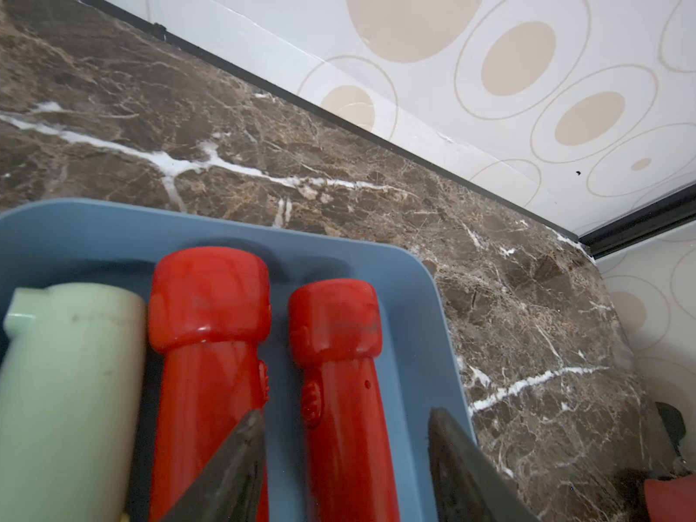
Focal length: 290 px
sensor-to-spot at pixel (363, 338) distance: 5 in
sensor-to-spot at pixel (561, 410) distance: 10 in
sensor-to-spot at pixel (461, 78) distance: 11 in
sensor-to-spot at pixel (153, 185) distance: 6 in
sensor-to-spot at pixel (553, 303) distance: 12 in
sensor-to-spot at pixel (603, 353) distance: 12 in
